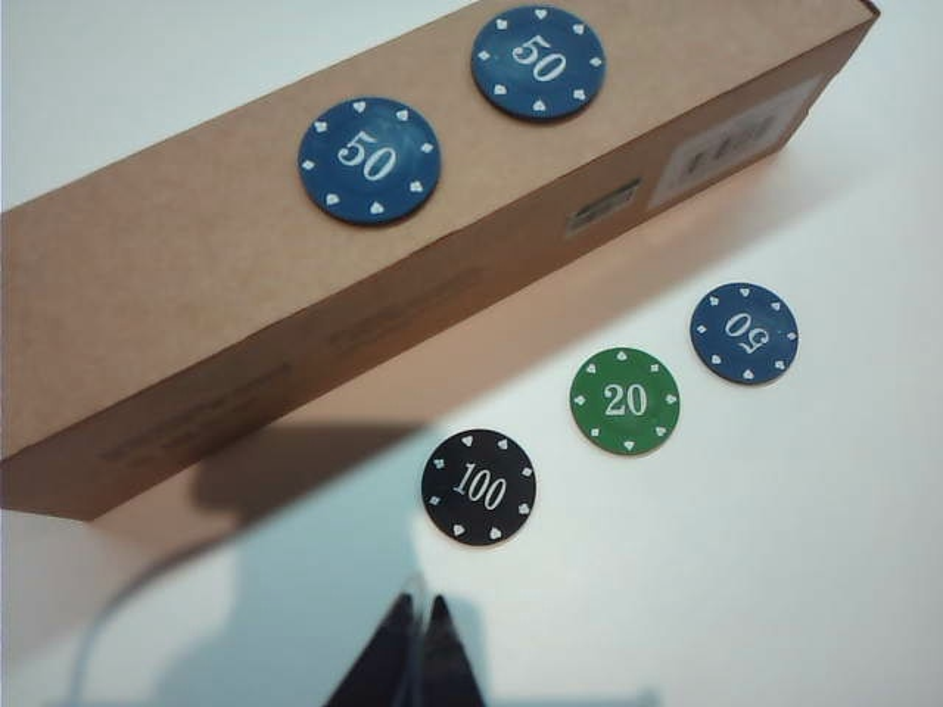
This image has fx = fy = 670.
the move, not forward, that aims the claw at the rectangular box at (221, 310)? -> left by 5.9 cm and up by 0.6 cm
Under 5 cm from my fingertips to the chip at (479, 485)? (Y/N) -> N
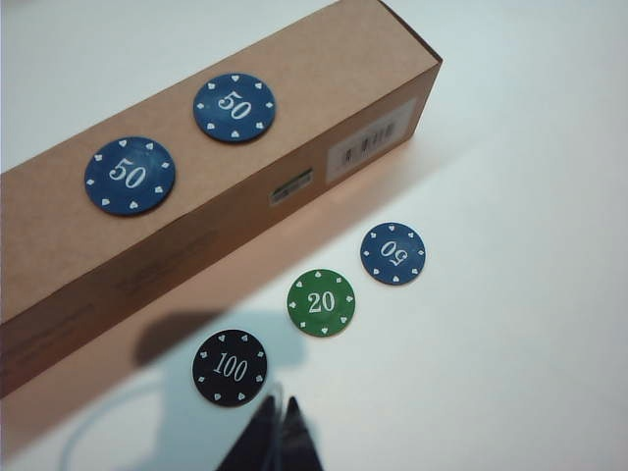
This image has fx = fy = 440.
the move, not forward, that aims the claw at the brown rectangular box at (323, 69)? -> right by 0.8 cm and up by 4.4 cm
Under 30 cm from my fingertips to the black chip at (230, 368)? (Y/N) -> Y
